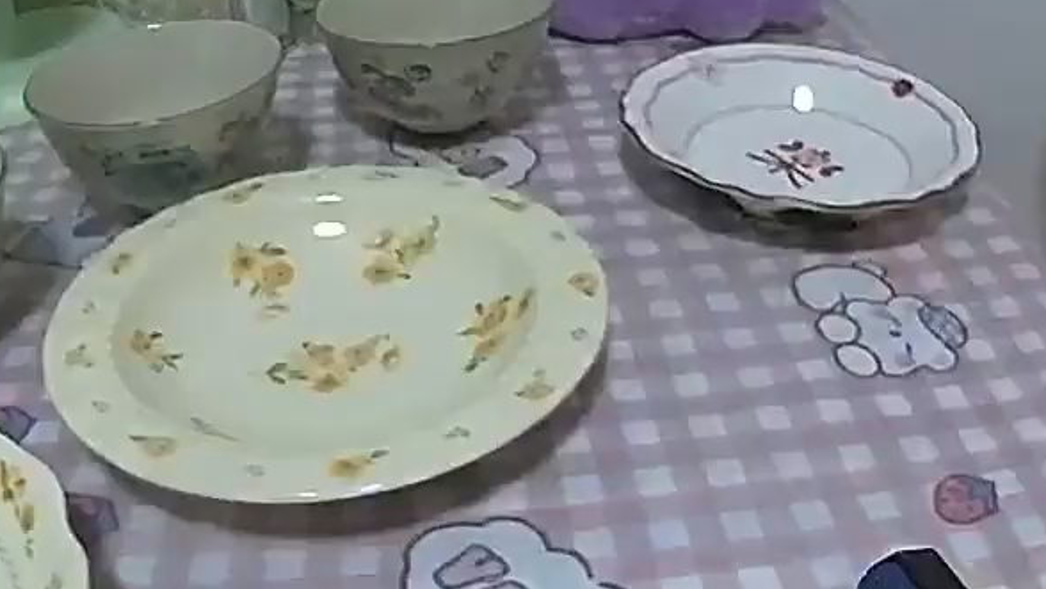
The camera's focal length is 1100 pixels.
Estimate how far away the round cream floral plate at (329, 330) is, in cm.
39.3
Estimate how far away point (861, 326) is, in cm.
40.8
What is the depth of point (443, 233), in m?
0.452
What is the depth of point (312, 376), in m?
0.407
